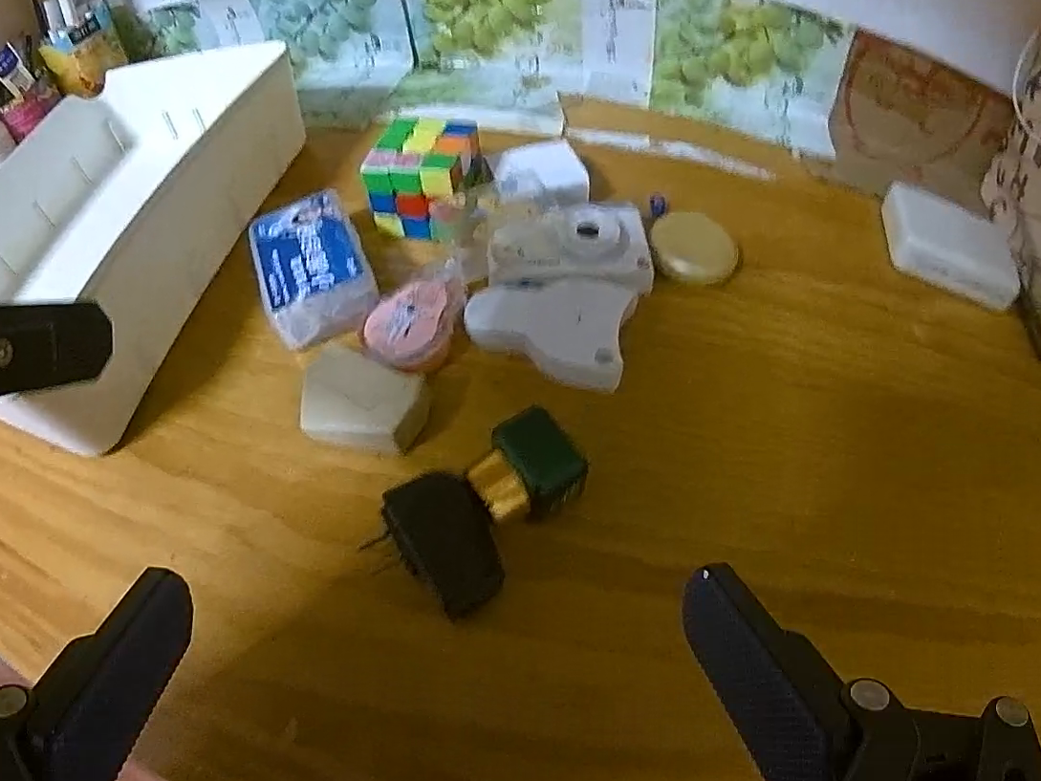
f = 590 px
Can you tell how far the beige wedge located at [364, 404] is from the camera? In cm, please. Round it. I'd say 27 centimeters.
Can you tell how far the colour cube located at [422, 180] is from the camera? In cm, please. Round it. I'd say 31 centimeters.
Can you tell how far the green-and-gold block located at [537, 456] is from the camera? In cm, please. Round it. I'd say 23 centimeters.
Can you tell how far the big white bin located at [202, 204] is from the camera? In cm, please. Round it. I'd say 32 centimeters.
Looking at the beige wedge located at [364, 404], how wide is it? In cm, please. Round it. Just about 4 centimeters.
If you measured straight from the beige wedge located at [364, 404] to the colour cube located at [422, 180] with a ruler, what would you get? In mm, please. Estimated: 131 millimeters.
